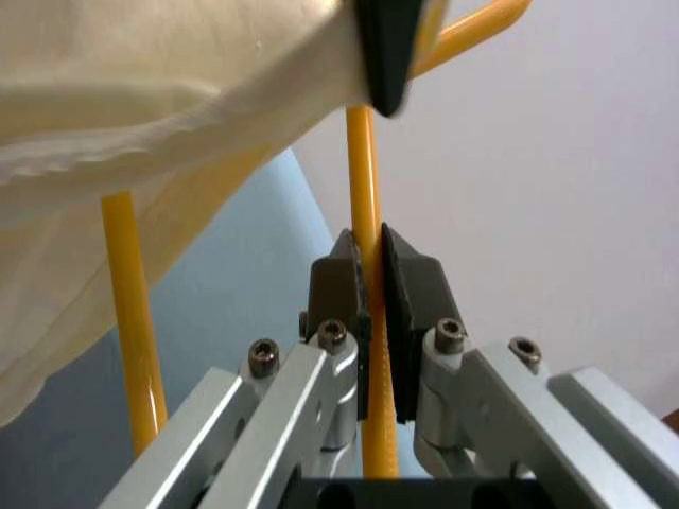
> Please compute the straight-line distance between the spot at pixel x=388, y=216 and the spot at pixel x=457, y=213.
[a] 5.2 centimeters [b] 12.9 centimeters [c] 8.2 centimeters [d] 3.3 centimeters
[b]
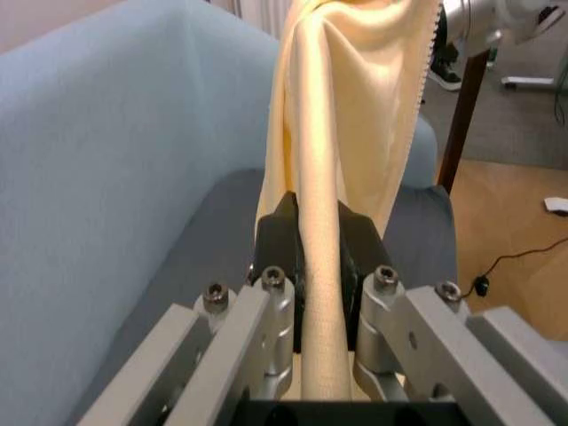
> Please compute the straight-line distance between the spot at pixel x=460, y=192 and the spot at pixel x=486, y=290.
[a] 42.8 centimeters [b] 20.4 centimeters [c] 62.1 centimeters [d] 29.5 centimeters
[a]
